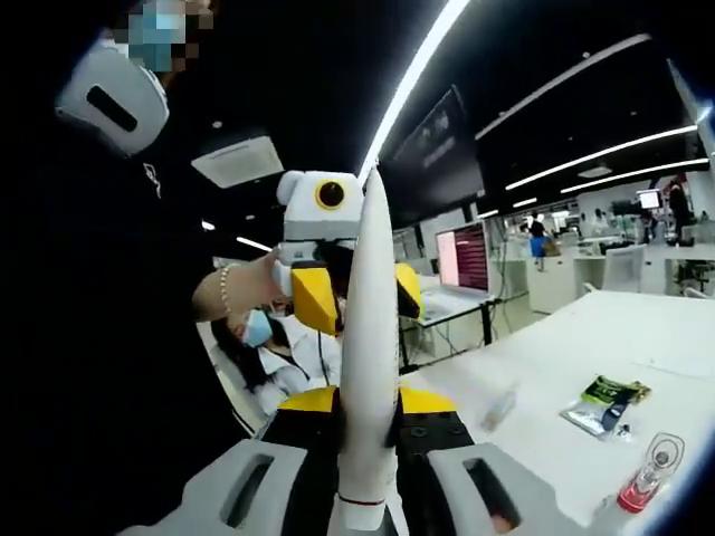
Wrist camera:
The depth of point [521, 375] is 428 millimetres.
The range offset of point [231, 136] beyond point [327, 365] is 877 millimetres.
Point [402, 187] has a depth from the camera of 995 millimetres.
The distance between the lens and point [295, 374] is 780 millimetres.
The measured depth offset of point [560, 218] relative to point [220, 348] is 3308 millimetres.
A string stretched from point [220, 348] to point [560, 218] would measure 6034 millimetres.
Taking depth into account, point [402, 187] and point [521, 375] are 873 millimetres apart.
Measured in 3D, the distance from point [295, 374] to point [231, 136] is 2294 millimetres.
